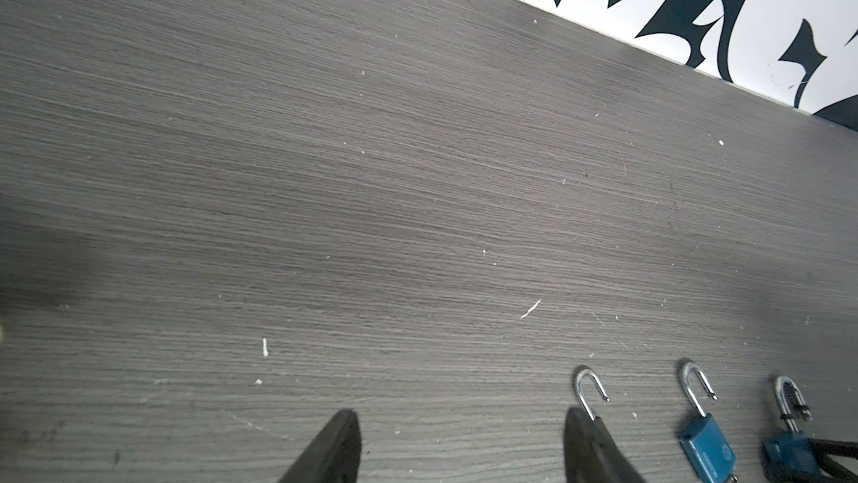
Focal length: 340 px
Input: Can you tell me how I should move the hand, sideways, vertically and forward or back, to get to the padlock located at (704, 442) (cm)?
Output: right: 20 / down: 17 / forward: 11
